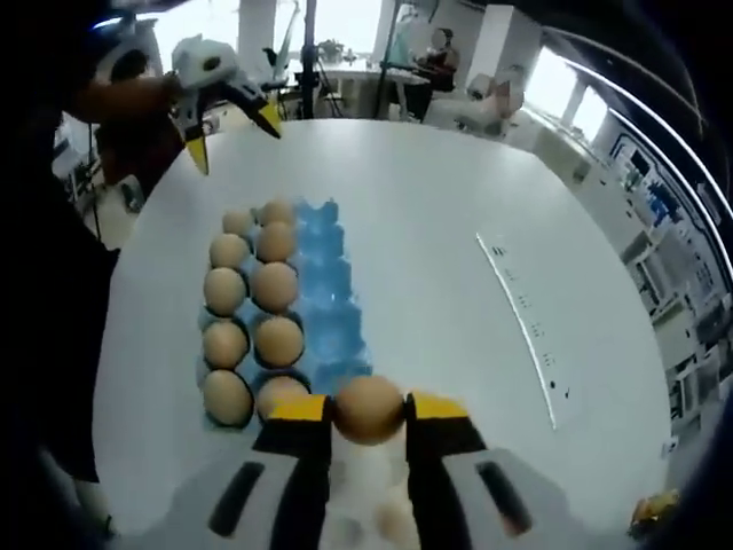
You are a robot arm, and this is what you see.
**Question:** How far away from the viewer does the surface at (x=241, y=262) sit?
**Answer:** Its depth is about 20.1 cm.

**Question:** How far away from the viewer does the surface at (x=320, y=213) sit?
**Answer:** Its depth is about 27.8 cm.

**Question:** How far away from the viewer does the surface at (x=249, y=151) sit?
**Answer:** Its depth is about 38.4 cm.

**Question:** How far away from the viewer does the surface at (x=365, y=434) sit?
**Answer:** Its depth is about 9.2 cm.

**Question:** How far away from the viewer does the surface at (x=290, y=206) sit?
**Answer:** Its depth is about 24.0 cm.

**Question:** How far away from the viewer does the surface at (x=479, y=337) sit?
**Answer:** Its depth is about 23.3 cm.

